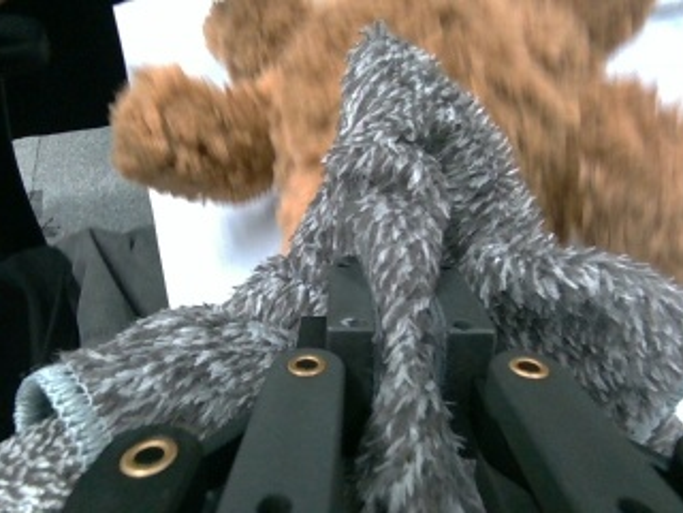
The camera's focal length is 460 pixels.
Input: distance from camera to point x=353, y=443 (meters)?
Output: Approx. 0.074 m
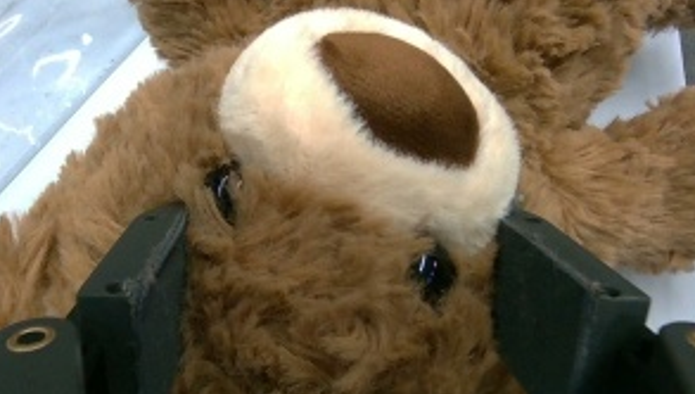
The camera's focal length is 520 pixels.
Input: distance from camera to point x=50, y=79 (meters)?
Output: Approx. 0.267 m
